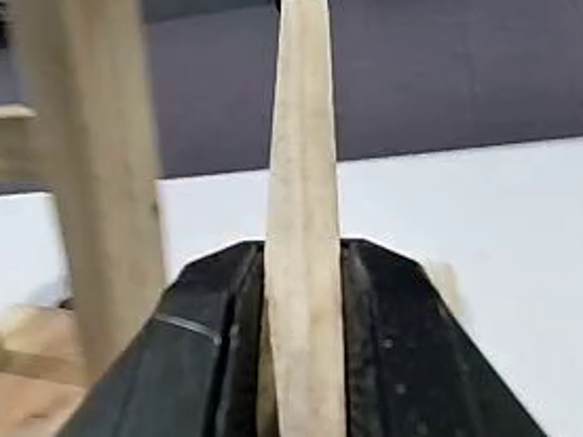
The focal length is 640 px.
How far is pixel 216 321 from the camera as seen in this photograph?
0.227ft

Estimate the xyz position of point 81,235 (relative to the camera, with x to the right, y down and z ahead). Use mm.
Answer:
(-60, 5, 183)

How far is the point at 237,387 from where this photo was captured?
65mm

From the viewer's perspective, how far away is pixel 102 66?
0.174 metres

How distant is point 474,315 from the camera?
0.287 metres

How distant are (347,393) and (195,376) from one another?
0.019m

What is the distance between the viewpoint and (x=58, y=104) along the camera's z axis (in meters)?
0.172

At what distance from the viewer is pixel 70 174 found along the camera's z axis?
0.178 m

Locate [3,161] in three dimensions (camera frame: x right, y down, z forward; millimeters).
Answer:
(-91, -18, 204)

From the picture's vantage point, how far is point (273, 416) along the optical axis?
0.071 metres

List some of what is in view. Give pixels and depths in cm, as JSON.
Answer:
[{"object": "short wooden bar", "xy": [305, 182], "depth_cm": 9.6}]

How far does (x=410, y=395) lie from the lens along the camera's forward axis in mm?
60
